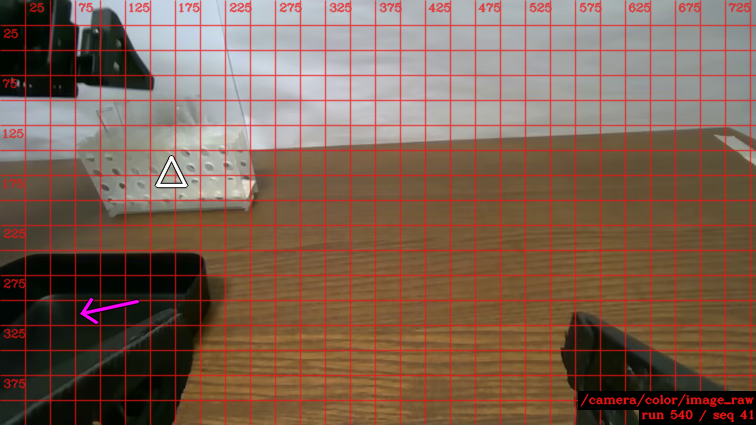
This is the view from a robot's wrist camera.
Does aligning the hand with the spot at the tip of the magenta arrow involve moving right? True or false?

False

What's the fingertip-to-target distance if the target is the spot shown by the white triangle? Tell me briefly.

About 0.430 meters.

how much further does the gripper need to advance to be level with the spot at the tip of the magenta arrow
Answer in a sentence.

That'd be 0.180 meters.

